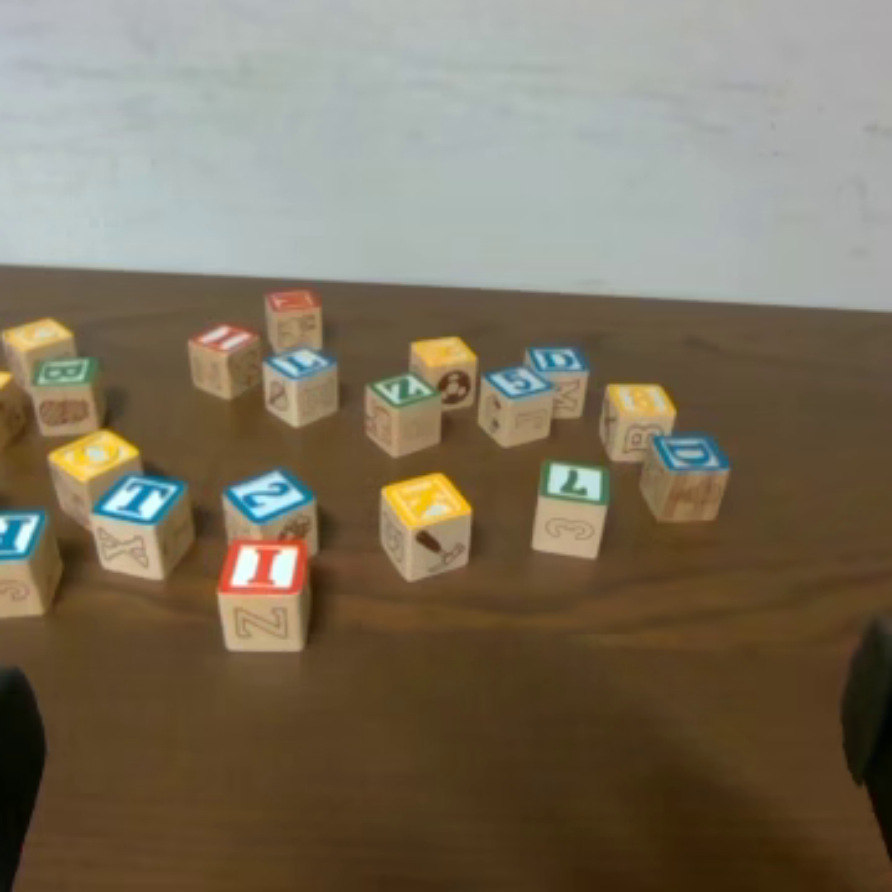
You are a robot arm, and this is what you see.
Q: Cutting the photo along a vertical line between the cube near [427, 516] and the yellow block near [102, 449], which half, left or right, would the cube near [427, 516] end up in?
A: right
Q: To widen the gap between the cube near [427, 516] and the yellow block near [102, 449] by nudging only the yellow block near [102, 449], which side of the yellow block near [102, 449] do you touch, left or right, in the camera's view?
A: right
